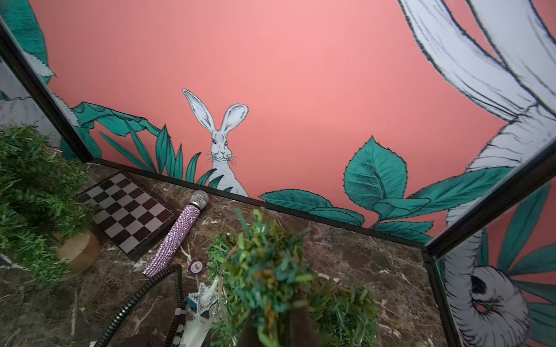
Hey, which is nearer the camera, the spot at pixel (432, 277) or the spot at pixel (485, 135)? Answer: The spot at pixel (485, 135).
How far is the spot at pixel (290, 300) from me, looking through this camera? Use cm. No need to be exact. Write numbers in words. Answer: Eight centimetres.
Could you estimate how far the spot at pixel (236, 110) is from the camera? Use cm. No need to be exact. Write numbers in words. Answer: Forty-eight centimetres.
